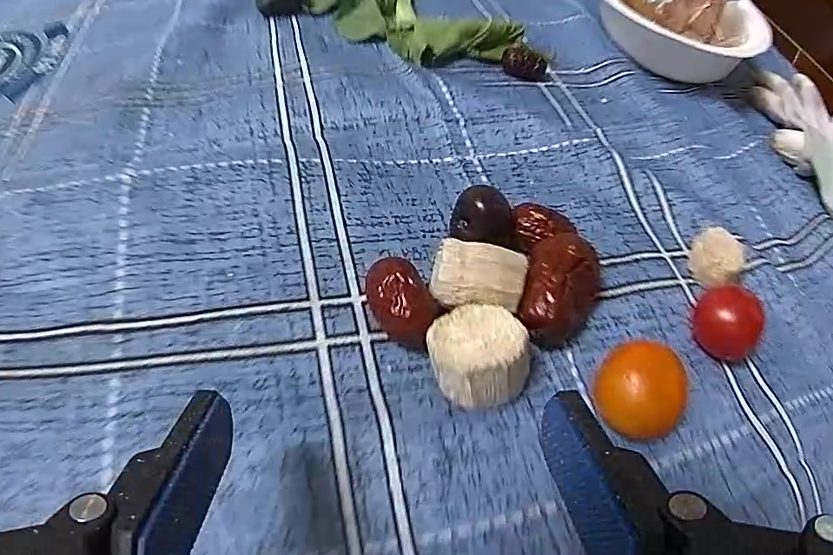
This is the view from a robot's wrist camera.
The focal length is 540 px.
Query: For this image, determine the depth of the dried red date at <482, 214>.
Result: It's 196 mm away.
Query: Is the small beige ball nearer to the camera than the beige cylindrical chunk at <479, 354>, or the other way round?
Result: The beige cylindrical chunk is closest.
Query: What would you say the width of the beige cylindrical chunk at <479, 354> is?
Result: I'd put it at 30 mm.
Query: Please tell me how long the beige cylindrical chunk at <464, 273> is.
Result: About 31 mm, I think.
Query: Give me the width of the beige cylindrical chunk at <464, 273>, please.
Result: 21 mm, roughly.
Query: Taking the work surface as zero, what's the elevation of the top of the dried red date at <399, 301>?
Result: It reaches 17 mm.
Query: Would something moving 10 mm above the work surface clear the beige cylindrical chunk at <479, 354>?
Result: No
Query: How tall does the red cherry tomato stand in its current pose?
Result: It's 24 mm tall.
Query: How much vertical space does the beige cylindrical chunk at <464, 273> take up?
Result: It stands 22 mm high.
